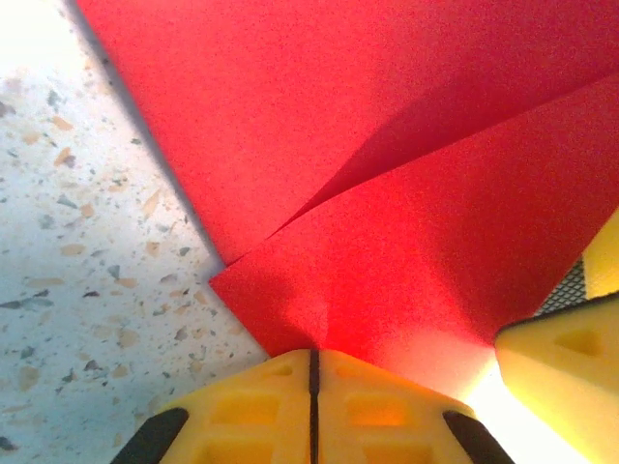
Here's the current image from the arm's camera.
Prompt: At what distance from the camera does the spot at (368,399) appear?
1: 0.319 metres 2: 0.032 metres 3: 0.148 metres 4: 0.069 metres
Response: 4

Prompt: At what distance from the camera does the spot at (398,174) appear?
1: 0.076 metres 2: 0.020 metres 3: 0.039 metres 4: 0.010 metres
Response: 1

Prompt: At what distance from the camera does the spot at (82,391) appear?
1: 0.146 metres 2: 0.212 metres 3: 0.101 metres 4: 0.070 metres
Response: 4

Prompt: At what distance from the camera does the spot at (385,152) appear?
1: 0.077 metres 2: 0.143 metres
Response: 1

